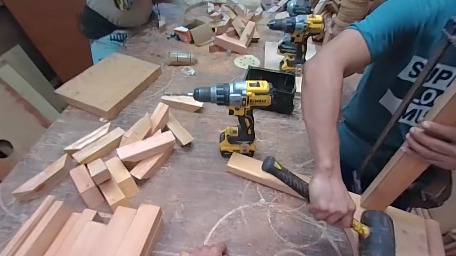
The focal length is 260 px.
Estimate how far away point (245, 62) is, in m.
1.227
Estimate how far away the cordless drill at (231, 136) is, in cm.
74.6
